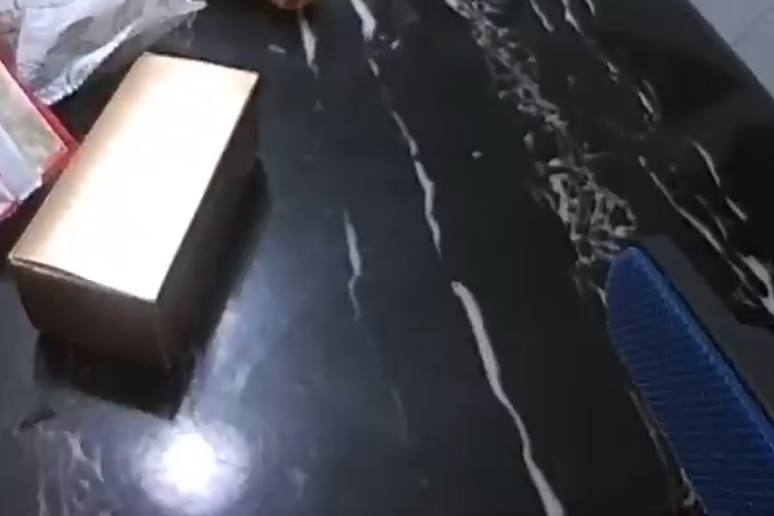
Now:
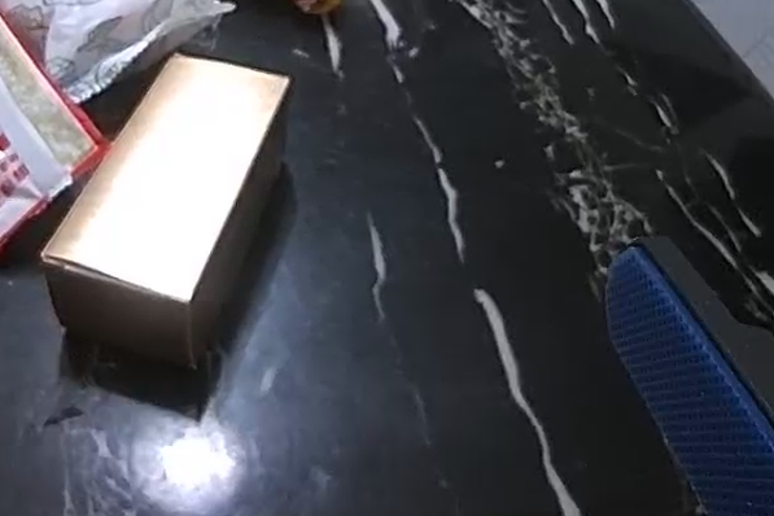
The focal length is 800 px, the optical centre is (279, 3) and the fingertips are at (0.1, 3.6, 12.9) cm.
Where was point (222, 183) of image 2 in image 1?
[191, 182]
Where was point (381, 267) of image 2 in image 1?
[357, 263]
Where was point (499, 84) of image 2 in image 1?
[478, 75]
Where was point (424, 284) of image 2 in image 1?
[402, 281]
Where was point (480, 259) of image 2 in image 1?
[457, 252]
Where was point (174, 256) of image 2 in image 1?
[139, 256]
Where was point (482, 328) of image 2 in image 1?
[461, 322]
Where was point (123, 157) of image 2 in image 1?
[93, 159]
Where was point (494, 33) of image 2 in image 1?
[472, 23]
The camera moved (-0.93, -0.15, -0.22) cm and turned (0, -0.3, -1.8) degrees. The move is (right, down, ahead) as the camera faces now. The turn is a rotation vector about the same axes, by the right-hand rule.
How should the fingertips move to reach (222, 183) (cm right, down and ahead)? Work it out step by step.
Match in image 1: (191, 182)
Lens distortion: small
Corrected for the turn = (191, 182) rotated by (0, 0.3, 1.8) degrees = (190, 179)
Parallax in x = 190 - 222 = -32 px
Pixels from centre = 190 - 279 = -89 px
Depth = (focal length * move right - pixels from centre * move ahead) / parallax = (800 * (-0.93) - (-89) * (-0.22)) / (-32) = (-744 - 19.58) / (-32) = -763.58 / (-32) = 23.9 cm
Right of the camera = (x - centre x) * depth / focal length = (222 - 279) * 23.9 / 800 = -1.7 cm
Down from the camera = (y - centre y) * depth / focal length = (183 - 3) * 23.9 / 800 = 5.4 cm
From the fingertips = (right, down, depth) - fingertips = (-1.7, 5.4, 23.9) - (0.1, 3.6, 12.9) = (-1.8, 1.8, 11.0) cm
If I closed now, would that point be between the fingertips? no
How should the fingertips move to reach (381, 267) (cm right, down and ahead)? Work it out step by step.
Match in image 1: (357, 263)
Lens distortion: small
Corrected for the turn = (357, 263) rotated by (0, 0.3, 1.8) degrees = (353, 266)
Parallax in x = 353 - 381 = -28 px
Pixels from centre = 353 - 279 = 74 px
Depth = (focal length * move right - pixels from centre * move ahead) / parallax = (800 * (-0.93) - 74 * (-0.22)) / (-28) = (-744 - (-16.28)) / (-28) = -727.72 / (-28) = 26.0 cm
Right of the camera ~ 3.5 cm
Down from the camera ~ 9.0 cm
From the fingertips = (right, down, depth) - fingertips = (3.5, 9.0, 26.0) - (0.1, 3.6, 12.9) = (3.4, 5.4, 13.1) cm
If I closed now, would that point be between the fingertips? no
